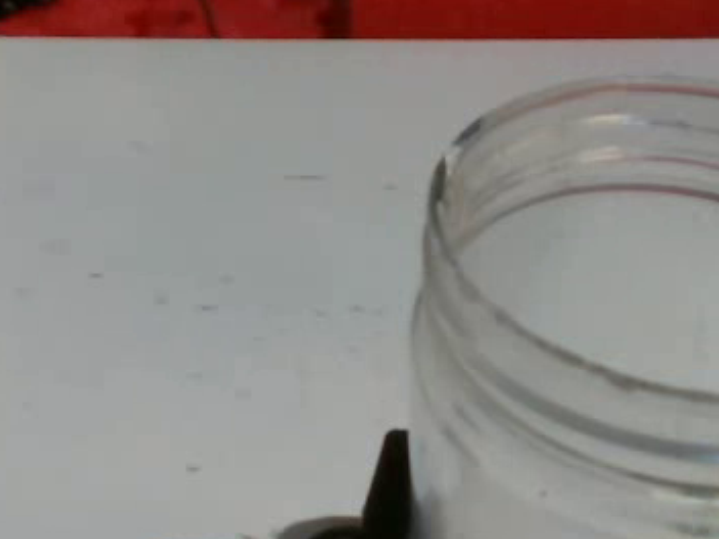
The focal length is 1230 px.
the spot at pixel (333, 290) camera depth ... 606 millimetres
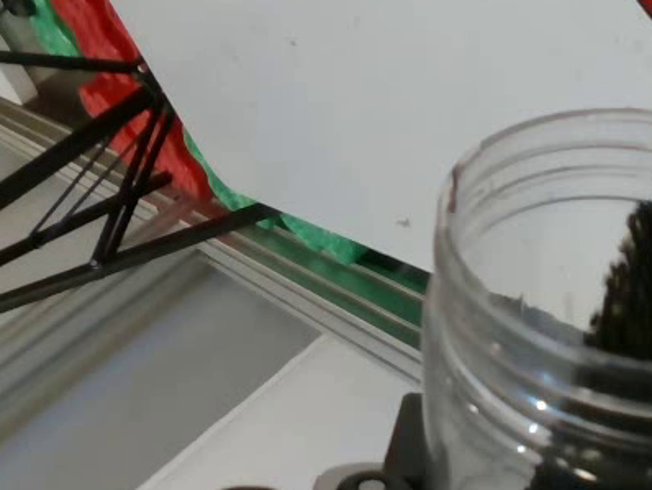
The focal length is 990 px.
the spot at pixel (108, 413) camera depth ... 997 millimetres
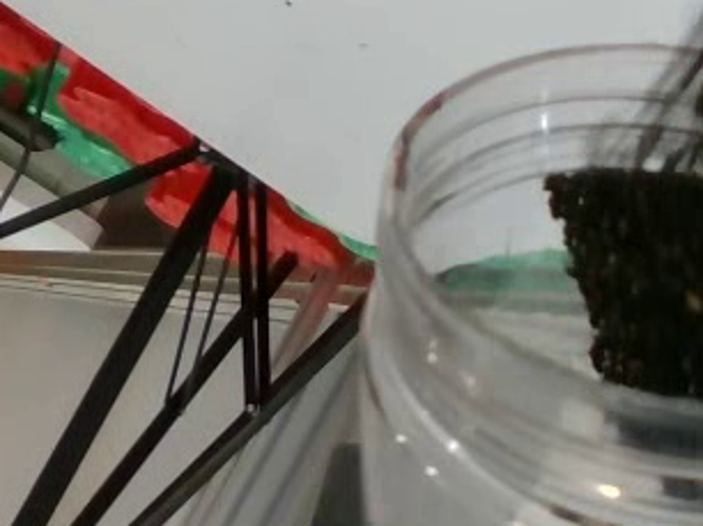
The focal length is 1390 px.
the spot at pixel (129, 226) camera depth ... 1746 millimetres
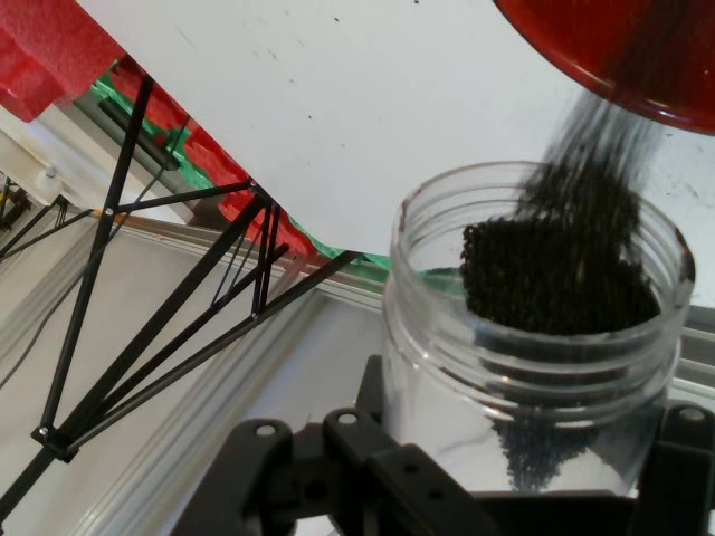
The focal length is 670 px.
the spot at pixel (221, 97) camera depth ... 645 millimetres
